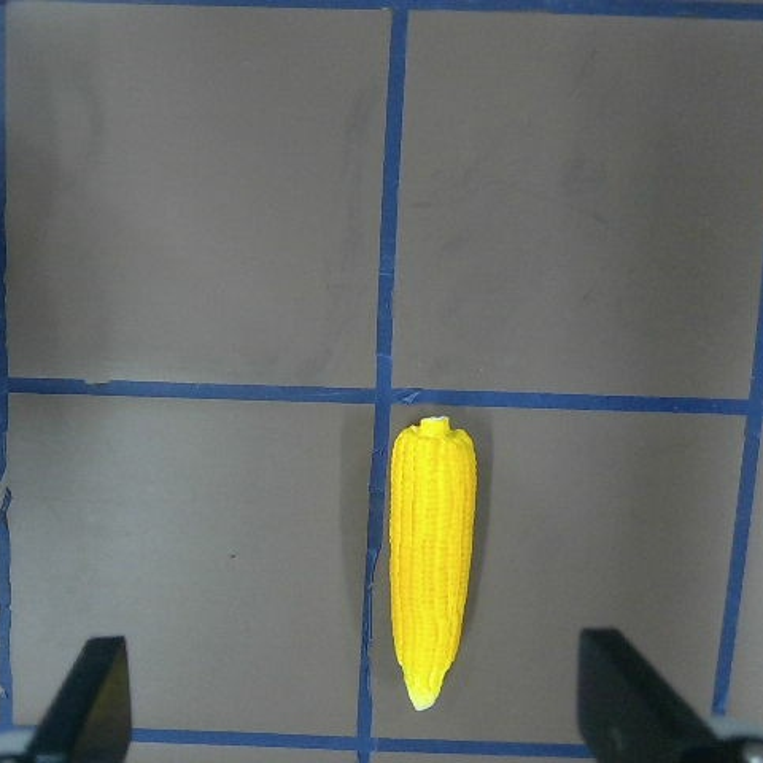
**Is the separation between the corn located at (x=434, y=472) and the tool tip below 0.62 m? Yes or no?**
Yes

